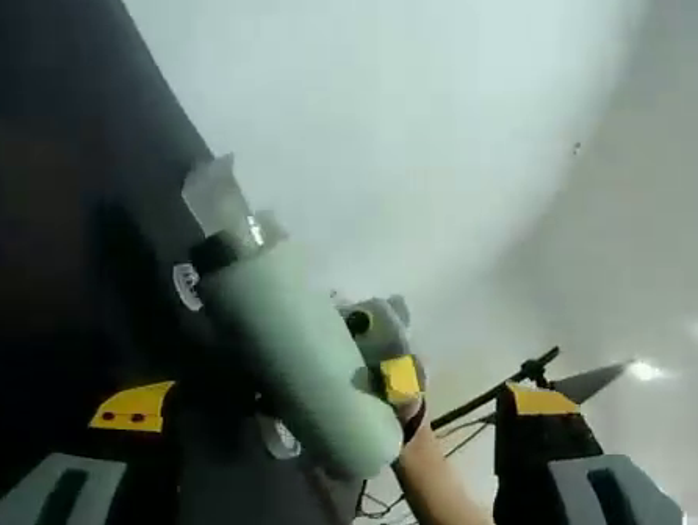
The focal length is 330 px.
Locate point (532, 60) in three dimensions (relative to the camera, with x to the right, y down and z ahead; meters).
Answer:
(0.554, -0.583, 0.732)

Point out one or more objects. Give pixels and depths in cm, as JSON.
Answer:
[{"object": "translucent box", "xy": [213, 191], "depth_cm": 32.6}]

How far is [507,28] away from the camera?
23.61 inches

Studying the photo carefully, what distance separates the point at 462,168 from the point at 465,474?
2.16 metres

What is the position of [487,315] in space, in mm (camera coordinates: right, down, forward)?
(1097, 431, 2444)

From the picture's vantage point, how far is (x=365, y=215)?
107.7 centimetres

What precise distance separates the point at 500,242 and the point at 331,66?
191.1 centimetres

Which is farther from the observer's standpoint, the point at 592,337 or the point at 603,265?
the point at 592,337

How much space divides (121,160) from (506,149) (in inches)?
48.98

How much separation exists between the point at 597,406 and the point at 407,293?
1951 mm

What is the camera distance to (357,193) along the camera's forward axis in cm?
95.4

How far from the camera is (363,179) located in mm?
910

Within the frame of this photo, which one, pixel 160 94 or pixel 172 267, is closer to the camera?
pixel 172 267

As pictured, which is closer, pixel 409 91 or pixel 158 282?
pixel 158 282

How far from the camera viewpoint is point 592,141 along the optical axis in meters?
1.40

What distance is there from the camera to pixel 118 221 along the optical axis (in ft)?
0.57

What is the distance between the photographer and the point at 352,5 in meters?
0.45

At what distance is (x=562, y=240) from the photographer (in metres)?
1.99
